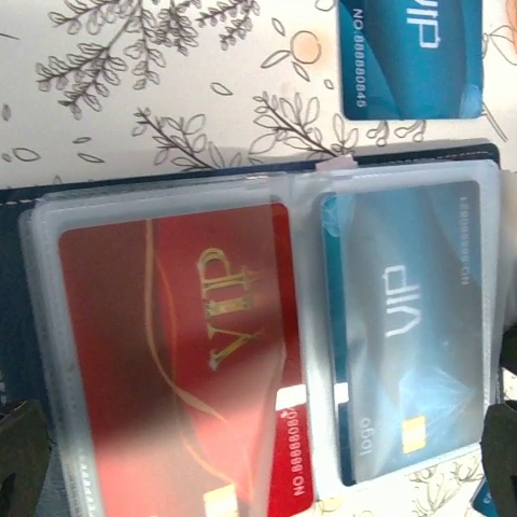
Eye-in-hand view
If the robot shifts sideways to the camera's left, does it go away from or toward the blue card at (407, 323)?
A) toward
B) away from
B) away from
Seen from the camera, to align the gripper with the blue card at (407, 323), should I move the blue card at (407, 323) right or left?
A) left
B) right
A) left
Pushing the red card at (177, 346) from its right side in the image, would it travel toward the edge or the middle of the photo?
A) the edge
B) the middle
A) the edge
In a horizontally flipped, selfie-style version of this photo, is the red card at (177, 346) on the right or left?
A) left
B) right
B) right
